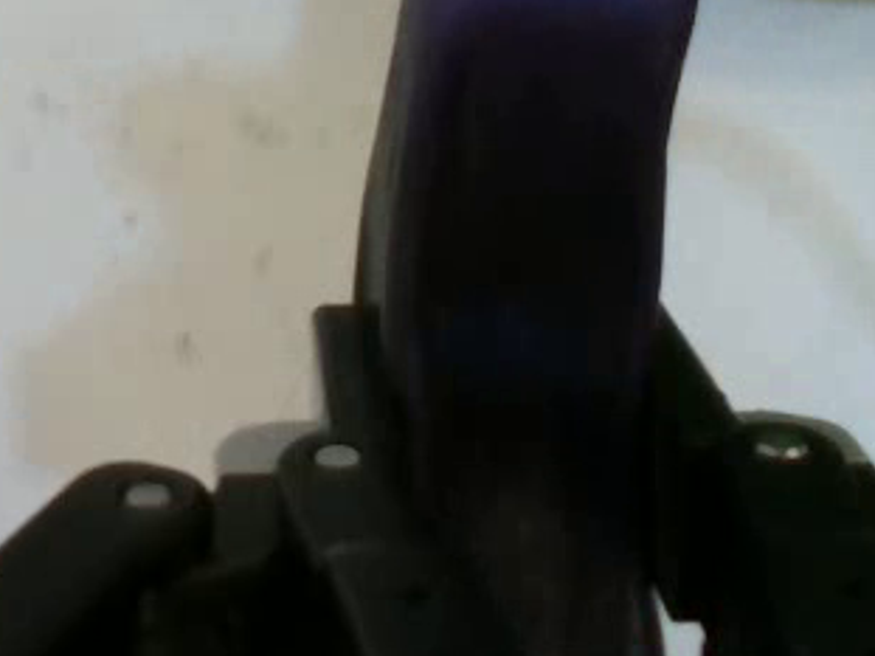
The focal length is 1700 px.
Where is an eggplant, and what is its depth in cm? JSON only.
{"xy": [510, 246], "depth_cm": 15.9}
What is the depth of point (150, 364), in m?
0.39
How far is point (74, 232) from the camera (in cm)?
39.3
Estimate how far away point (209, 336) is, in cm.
38.2
